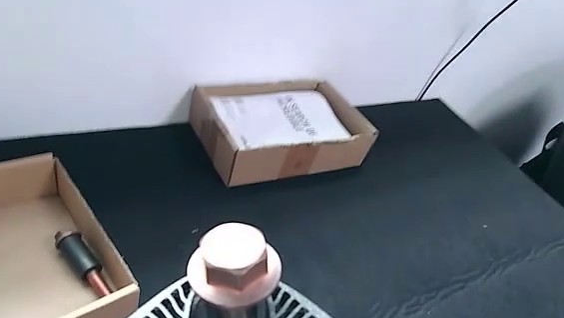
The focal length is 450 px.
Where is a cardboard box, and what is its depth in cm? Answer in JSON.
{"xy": [241, 167], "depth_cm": 45.6}
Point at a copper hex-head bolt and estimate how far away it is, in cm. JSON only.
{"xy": [234, 270], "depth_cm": 10.8}
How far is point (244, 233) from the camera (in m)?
0.116
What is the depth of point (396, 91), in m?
0.730
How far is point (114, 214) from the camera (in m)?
0.391
